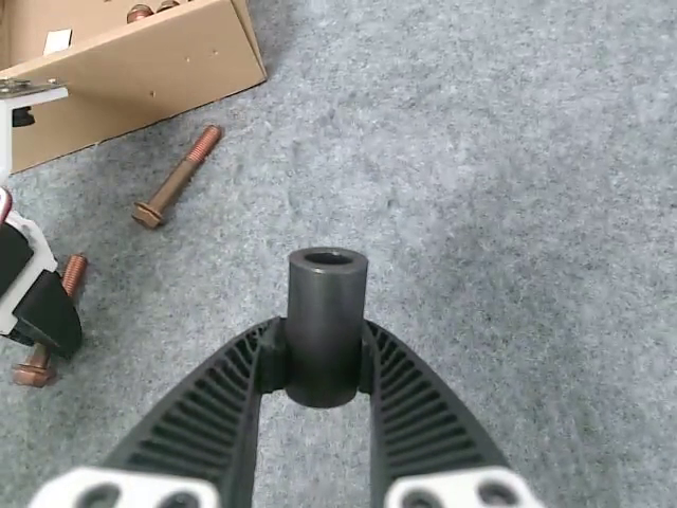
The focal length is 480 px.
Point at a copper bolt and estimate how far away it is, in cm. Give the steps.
Position in the image: (146, 214)
Endpoints: (139, 221), (221, 135)
Size in the image = sqrt((221 - 139)^2 + (221 - 135)^2) = 119 px
Real size ≈ 7.4 cm
Depth = focal length * real size / size in the image = 480 * 7.4 / 119 = 29.8 cm
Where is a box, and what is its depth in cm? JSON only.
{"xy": [134, 74], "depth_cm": 27.5}
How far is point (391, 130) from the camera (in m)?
0.29
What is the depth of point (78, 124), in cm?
29.4
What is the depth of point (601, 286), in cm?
23.9
